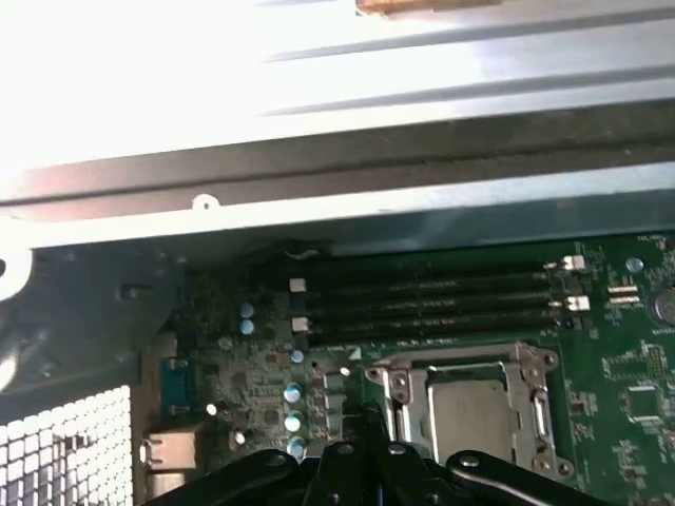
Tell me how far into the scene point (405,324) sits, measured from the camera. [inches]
8.9
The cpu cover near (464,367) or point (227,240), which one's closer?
point (227,240)
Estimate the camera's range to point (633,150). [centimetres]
8.4
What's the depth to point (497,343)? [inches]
8.7
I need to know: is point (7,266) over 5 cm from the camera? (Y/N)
Y.
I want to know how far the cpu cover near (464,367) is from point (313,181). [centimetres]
16.8
